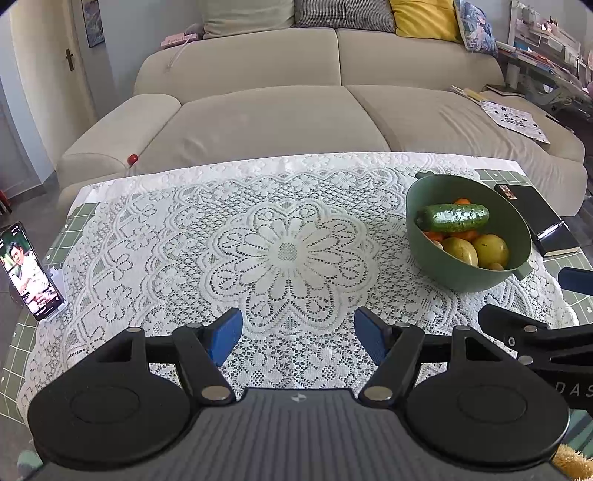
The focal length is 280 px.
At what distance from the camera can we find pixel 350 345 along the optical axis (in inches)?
11.68

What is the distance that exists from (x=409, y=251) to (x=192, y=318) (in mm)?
314

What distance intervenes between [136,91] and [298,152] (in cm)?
102.9

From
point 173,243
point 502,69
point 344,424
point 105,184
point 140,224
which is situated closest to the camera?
point 344,424

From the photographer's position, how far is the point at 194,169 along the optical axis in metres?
0.582

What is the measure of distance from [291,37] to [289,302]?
1.184m

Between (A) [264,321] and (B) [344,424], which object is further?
(A) [264,321]

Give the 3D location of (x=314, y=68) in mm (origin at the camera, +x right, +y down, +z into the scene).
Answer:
(73, -791, 1039)

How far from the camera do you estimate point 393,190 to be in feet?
1.597

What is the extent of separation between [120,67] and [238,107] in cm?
99.4

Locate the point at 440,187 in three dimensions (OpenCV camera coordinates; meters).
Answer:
(0.223, -0.094, 0.385)

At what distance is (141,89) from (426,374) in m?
1.475

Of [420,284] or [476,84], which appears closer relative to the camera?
[420,284]

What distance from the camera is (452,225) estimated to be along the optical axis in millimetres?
303

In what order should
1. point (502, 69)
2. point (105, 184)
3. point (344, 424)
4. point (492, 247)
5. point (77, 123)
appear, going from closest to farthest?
point (344, 424), point (492, 247), point (105, 184), point (502, 69), point (77, 123)

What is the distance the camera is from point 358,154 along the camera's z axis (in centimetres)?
58.6

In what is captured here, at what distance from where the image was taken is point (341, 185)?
503 millimetres

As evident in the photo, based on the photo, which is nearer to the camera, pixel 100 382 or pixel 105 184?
pixel 100 382

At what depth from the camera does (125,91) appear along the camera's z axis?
3.880ft

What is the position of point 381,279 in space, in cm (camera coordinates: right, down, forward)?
(11.1, 4.4, 35.6)

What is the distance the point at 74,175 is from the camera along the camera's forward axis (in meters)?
0.648

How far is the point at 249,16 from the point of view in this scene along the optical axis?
92.2 cm

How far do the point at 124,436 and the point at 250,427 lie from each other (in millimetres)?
27
